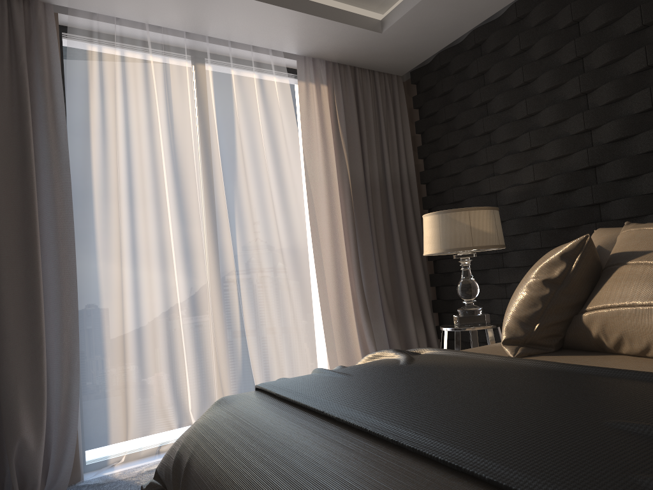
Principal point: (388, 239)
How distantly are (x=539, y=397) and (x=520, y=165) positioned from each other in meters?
2.43

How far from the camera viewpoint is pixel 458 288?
3.14 metres

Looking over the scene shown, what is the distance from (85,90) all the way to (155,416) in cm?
182

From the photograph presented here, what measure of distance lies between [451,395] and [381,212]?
2964 millimetres

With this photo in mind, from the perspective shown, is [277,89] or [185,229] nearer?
[185,229]

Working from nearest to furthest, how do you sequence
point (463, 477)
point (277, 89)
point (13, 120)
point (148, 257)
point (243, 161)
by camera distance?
point (463, 477) < point (13, 120) < point (148, 257) < point (243, 161) < point (277, 89)

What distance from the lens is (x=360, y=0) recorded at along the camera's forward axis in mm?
3597

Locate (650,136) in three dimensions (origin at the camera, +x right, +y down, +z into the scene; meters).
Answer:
(1.25, -0.49, 2.67)

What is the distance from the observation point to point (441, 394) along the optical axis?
4.31 ft

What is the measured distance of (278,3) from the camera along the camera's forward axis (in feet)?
10.5

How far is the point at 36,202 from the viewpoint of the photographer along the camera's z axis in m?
2.75

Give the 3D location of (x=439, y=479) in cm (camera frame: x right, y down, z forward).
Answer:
(8, 38, 89)

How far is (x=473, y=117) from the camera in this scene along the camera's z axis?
3.80 metres

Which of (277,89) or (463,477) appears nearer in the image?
(463,477)

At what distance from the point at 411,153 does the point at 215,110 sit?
5.17ft

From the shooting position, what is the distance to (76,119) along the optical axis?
300 cm

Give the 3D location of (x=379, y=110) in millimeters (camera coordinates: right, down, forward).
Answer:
(-64, -990, 4317)

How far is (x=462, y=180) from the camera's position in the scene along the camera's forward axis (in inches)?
155

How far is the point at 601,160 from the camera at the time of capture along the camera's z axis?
115 inches

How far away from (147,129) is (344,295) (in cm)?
162

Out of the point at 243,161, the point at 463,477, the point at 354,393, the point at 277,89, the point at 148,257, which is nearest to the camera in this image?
the point at 463,477

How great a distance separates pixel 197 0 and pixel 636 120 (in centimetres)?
239

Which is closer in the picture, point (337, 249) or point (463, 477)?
point (463, 477)
